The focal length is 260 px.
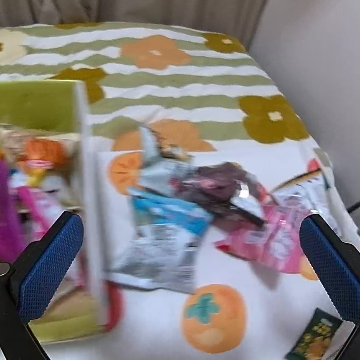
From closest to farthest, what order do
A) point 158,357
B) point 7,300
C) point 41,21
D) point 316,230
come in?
1. point 7,300
2. point 316,230
3. point 158,357
4. point 41,21

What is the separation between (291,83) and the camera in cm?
110.5

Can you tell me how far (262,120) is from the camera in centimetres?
84.5

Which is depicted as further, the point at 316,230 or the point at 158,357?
the point at 158,357

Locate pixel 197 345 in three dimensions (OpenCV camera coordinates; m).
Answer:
(0.017, 0.200, 0.263)

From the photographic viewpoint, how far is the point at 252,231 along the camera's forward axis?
12.71 inches

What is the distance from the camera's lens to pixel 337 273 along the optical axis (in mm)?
74

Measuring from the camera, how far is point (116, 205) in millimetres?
365

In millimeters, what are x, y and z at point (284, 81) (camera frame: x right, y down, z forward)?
(525, -484, 1148)

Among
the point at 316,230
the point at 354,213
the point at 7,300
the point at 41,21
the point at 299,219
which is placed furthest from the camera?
the point at 41,21

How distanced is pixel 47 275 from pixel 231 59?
119.6 cm

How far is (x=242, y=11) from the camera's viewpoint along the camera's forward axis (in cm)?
122.3

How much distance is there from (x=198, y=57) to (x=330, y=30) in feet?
1.955

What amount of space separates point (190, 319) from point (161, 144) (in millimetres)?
233

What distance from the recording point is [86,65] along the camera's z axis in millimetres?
857

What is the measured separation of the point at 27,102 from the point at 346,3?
43.47 inches

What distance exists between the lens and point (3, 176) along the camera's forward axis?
0.788 ft

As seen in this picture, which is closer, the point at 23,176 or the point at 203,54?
the point at 23,176

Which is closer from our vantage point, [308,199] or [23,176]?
[23,176]

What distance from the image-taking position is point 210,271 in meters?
0.325

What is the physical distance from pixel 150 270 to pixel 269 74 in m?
1.281

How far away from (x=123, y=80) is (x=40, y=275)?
874 mm

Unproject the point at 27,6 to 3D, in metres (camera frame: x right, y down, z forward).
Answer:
(-0.761, -0.793, 0.872)
